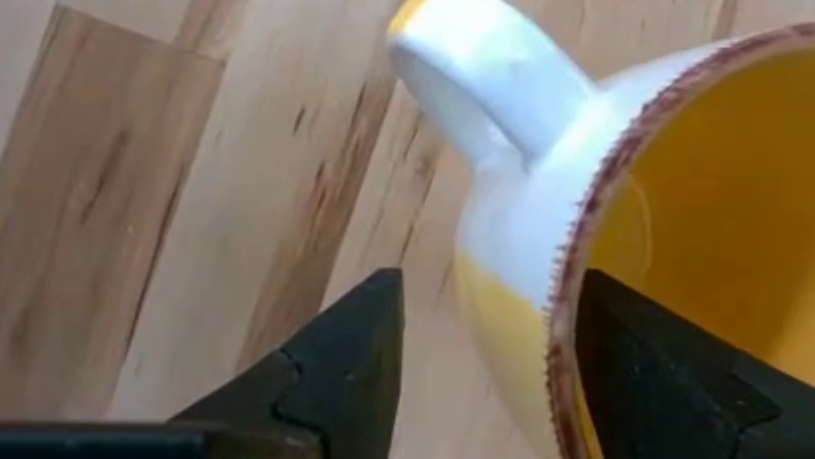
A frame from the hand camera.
### Does moving the mug leftward, as the camera sees it, eat into the gap between it and the handle?
yes

### Shove the handle toward the mug: does it go left or right in this picture?
right

### Suppose the gripper picks items starting from the bottom of the frame and working up. Which of the mug or the handle does it pick second?
the handle

